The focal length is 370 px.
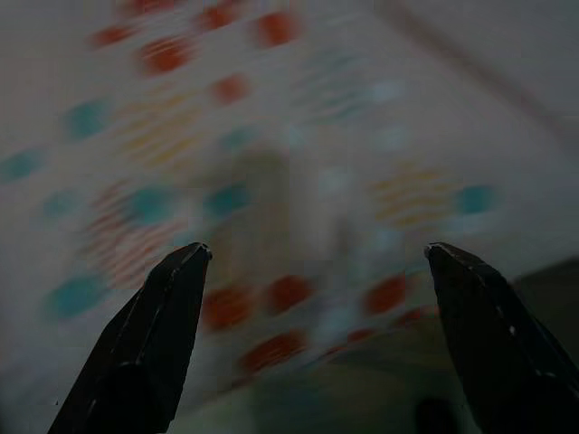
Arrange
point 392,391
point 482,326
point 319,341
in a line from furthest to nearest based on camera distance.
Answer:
1. point 392,391
2. point 319,341
3. point 482,326

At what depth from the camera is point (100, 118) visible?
0.793ft

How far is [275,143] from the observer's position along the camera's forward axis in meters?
0.25

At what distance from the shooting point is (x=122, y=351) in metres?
0.07

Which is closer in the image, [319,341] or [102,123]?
[102,123]

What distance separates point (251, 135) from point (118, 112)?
0.09 meters

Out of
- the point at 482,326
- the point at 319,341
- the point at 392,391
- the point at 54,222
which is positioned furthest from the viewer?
the point at 392,391

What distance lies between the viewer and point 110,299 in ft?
0.77

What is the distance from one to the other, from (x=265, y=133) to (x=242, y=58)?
5.5 centimetres

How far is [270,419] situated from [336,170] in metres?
0.67

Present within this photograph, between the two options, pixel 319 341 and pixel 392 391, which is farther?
pixel 392 391

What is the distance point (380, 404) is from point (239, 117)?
0.90 m

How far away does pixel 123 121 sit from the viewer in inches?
9.54

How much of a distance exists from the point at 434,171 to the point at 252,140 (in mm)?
132

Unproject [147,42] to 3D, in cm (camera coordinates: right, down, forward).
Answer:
(-9.8, -11.9, 24.8)

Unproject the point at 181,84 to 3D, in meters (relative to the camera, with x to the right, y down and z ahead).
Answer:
(-0.075, -0.089, 0.247)

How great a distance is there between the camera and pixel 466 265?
0.09 metres

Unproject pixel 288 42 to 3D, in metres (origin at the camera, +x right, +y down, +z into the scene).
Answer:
(-0.003, -0.122, 0.256)

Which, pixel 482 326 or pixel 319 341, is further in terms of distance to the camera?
pixel 319 341

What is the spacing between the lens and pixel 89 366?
6.6 cm

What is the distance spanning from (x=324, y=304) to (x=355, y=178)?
9.3 cm

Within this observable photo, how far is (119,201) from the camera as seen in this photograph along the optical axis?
0.24 m

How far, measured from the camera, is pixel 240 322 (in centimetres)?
25.3
